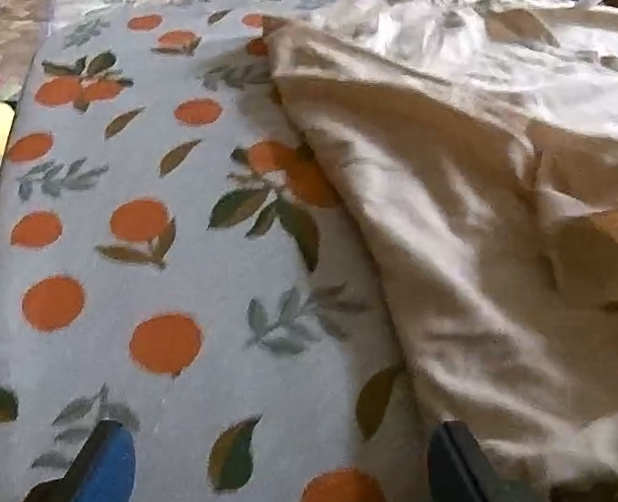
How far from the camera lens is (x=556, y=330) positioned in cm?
14.6

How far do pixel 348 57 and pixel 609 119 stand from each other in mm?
132

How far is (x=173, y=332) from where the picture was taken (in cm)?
14.7

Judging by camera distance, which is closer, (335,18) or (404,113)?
(404,113)

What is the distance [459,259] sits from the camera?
0.163 meters

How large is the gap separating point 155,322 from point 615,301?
137 millimetres

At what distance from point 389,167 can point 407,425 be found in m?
0.092

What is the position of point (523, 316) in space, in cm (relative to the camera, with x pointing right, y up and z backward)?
(6.2, -1.8, -15.0)

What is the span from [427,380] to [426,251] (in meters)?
0.042

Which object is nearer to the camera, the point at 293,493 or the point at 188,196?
the point at 293,493

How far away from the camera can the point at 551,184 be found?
182 mm

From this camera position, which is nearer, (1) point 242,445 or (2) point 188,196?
(1) point 242,445

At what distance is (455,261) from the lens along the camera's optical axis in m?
0.162

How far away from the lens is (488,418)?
125 millimetres

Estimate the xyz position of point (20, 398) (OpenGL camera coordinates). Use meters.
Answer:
(-0.076, -0.038, -0.127)

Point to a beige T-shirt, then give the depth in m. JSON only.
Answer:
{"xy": [518, 197], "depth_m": 0.186}

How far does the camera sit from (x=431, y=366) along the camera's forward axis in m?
0.135

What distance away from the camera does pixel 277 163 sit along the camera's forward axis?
0.198 meters

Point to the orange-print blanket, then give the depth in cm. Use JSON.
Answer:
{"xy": [161, 251], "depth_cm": 16.7}
